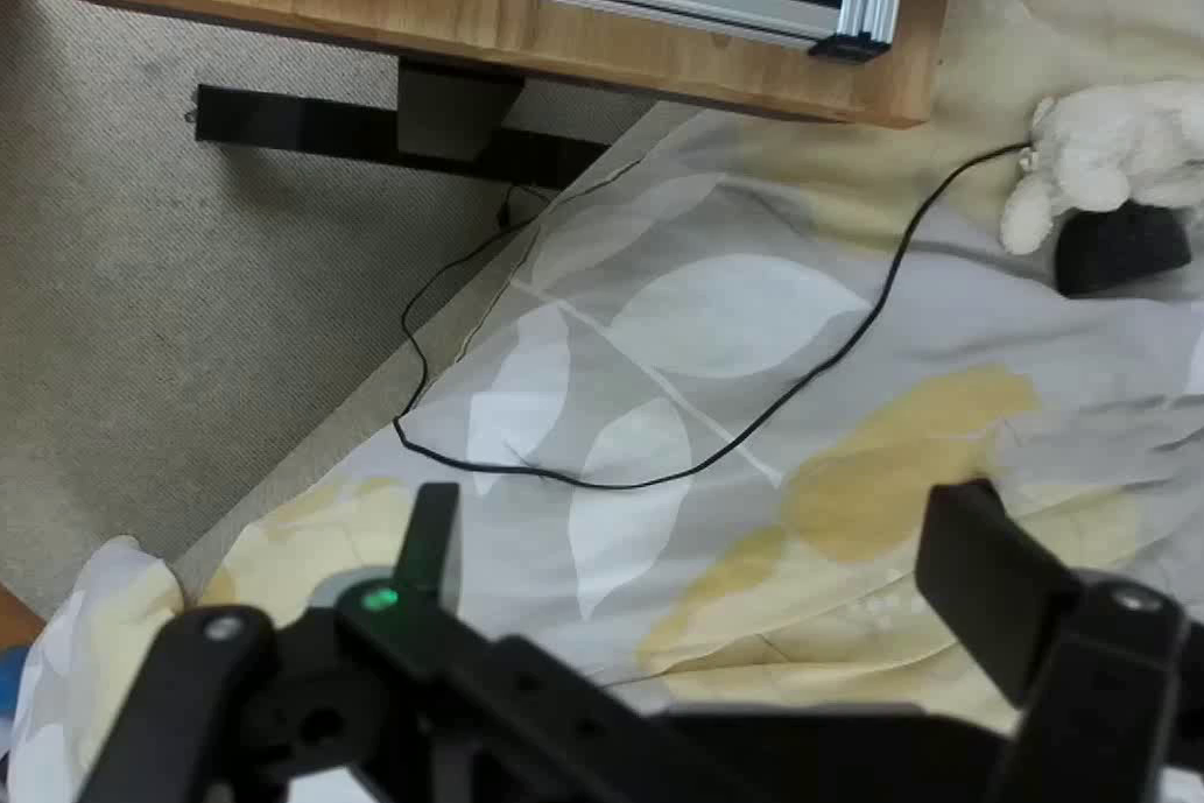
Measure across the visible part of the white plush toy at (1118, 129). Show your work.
Physical size ≈ 9.4 cm
Endpoints: (1105, 86), (1140, 203)
Size in pixels = √((1140 − 1105)² + (203 − 86)²) = 122 px
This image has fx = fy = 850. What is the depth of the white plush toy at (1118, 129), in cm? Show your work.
Depth = focal length × physical size ÷ size in pixels = 850 × 9.4 ÷ 122 = 65.5 cm
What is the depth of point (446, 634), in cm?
10.5
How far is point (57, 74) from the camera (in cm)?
118.8
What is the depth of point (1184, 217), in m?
0.694
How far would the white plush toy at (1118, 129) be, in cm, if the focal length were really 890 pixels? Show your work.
Depth = focal length × physical size ÷ size in pixels = 890 × 9.4 ÷ 122 = 68.6 cm
